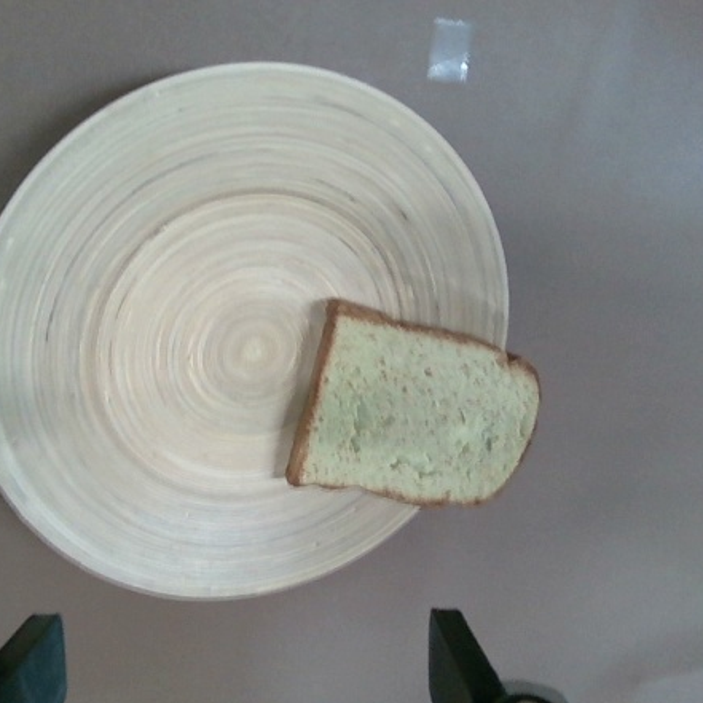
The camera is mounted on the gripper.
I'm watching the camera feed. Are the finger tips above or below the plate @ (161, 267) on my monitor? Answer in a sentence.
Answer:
The finger tips appear below the plate @ (161, 267) in the 2D image.
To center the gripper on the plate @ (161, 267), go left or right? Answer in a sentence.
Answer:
To line up with the plate @ (161, 267), the gripper must shift left.
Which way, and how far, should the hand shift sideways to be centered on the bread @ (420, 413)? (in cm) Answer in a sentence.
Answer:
The lateral move that lines the hand up with the bread @ (420, 413) is 8.9 centimetres right.
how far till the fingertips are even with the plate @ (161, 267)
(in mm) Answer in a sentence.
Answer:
For the fingertips to be even with the plate @ (161, 267), the arm must advance 167 millimetres.
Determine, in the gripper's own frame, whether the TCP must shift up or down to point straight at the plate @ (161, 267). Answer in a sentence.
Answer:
In the end effector's frame, pointing straight at the plate @ (161, 267) requires the gripper to move up.
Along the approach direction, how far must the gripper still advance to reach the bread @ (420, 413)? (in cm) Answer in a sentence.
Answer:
The remaining forward travel before the fingers are even with the bread @ (420, 413) is 21.3 centimetres.
